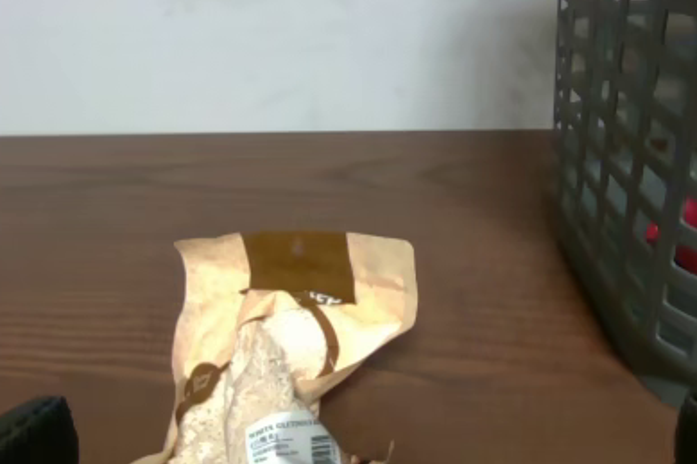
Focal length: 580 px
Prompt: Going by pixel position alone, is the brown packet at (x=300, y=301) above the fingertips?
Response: Yes.

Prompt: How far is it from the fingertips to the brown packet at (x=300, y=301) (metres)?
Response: 0.238 metres.

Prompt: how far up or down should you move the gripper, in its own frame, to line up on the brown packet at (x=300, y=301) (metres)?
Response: 0.113 metres down.

